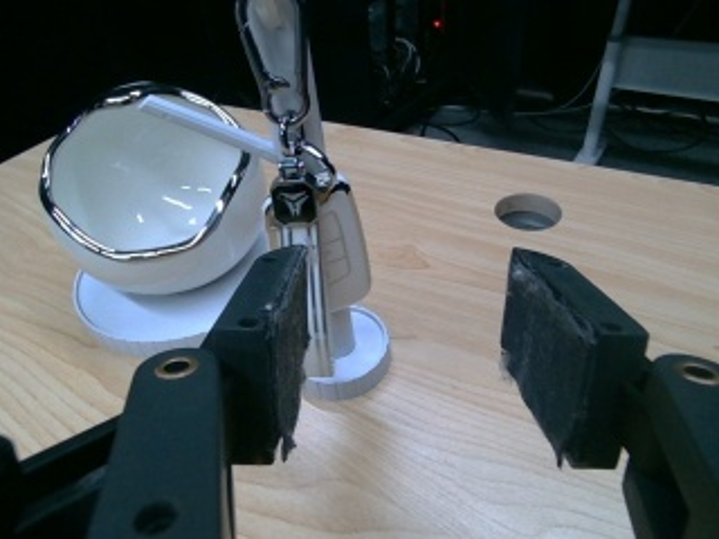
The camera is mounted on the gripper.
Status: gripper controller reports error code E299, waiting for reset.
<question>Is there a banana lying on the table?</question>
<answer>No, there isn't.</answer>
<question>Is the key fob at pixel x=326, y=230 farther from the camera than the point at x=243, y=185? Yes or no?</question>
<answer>no</answer>
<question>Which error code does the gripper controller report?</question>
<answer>E299</answer>
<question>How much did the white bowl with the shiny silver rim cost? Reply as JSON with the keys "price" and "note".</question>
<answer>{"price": null, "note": "The photo doesn't show what the bowl cost."}</answer>
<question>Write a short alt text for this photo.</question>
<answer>Two black gripper fingers reach over a wooden table toward keys hanging from a stand beside a white bowl with a silver rim.</answer>
